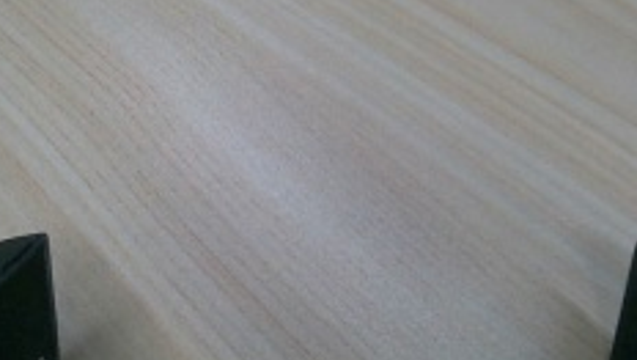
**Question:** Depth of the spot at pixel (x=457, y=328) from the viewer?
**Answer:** 10.1 centimeters.

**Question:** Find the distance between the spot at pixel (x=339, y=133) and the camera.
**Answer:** 12.0 centimeters.

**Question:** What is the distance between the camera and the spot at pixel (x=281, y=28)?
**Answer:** 13.3 centimeters.

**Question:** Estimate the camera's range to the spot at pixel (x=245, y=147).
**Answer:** 11.7 centimeters.

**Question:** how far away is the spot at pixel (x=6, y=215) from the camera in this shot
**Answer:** 10.6 centimeters.

